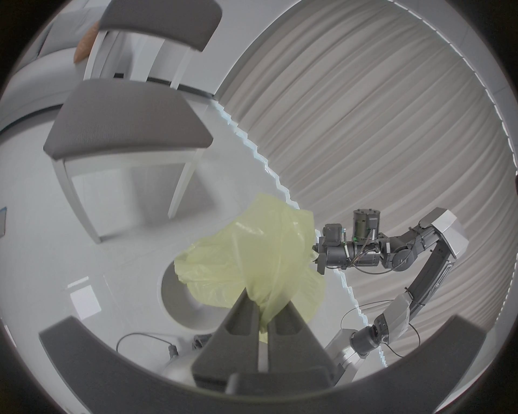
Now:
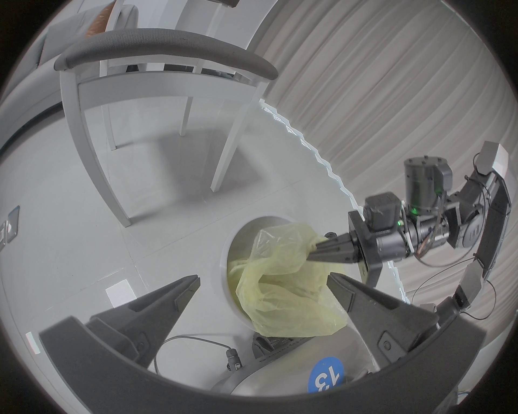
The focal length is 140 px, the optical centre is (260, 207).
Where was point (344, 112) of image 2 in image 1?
[306, 144]
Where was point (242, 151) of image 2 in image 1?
[200, 178]
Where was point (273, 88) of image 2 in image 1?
[245, 116]
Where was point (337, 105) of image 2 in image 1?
[301, 137]
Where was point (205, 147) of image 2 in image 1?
[169, 174]
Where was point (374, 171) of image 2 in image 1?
[328, 200]
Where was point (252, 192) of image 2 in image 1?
[204, 219]
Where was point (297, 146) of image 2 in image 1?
[260, 172]
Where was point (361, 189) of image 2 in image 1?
[316, 215]
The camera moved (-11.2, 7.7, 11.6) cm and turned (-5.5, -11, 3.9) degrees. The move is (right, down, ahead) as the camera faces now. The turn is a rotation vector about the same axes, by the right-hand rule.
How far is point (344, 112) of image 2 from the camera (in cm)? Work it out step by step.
Same point in image 1: (306, 144)
Lens distortion: too large to triangulate
Estimated depth ≈ 96.4 cm
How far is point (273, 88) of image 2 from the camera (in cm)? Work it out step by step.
Same point in image 1: (245, 116)
Lens distortion: too large to triangulate
Estimated depth ≈ 124.6 cm
